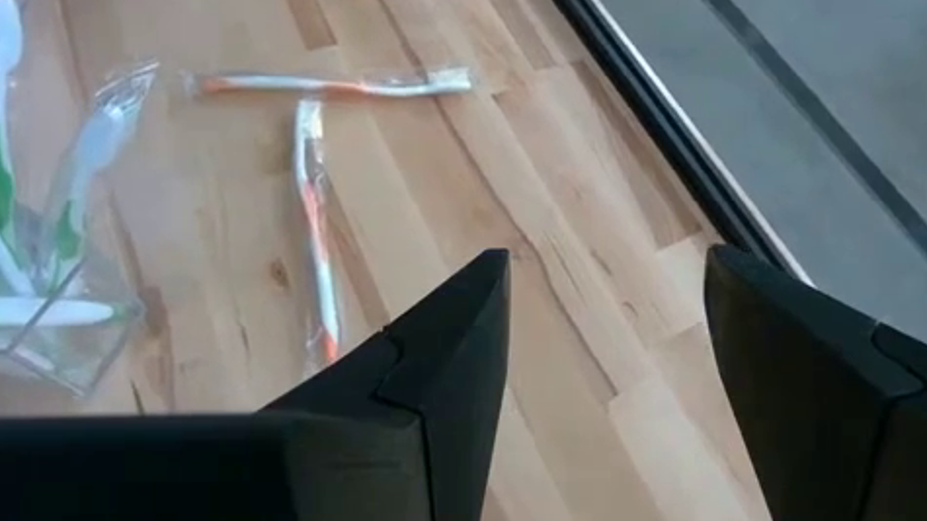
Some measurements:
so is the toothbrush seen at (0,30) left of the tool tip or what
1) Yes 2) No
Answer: 1)
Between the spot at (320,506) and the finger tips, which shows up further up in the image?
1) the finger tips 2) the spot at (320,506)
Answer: 1)
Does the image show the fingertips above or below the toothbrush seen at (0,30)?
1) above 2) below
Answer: 2)
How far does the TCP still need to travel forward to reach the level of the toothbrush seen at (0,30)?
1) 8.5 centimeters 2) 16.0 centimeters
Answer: 2)
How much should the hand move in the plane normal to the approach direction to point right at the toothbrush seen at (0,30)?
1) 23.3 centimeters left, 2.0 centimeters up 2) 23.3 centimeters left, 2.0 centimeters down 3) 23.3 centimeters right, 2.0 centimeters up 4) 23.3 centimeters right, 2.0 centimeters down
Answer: 1)
